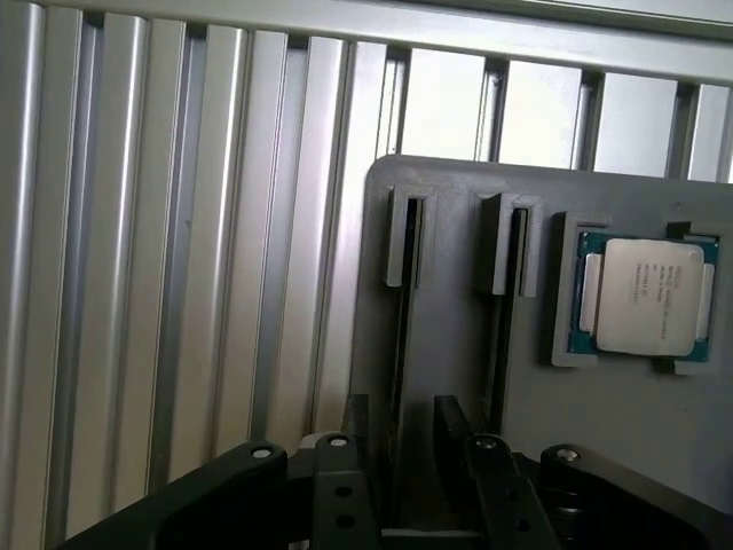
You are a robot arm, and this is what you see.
The square silver processor at 647,297 lies at a distance from the ram at 400,344 of about 9.2 cm.
Measured from the camera, the ram at 400,344 is 17.1 cm away.
The range from the camera to the point at 190,136 is 18.2 cm.
In this image, the depth of the square silver processor at 647,297 is roughly 16.4 cm.
The point at 157,136 sits 17.9 cm from the camera.
The estimated distance from the point at 192,433 to the grey holder plate at 459,379 is 11.1 cm.
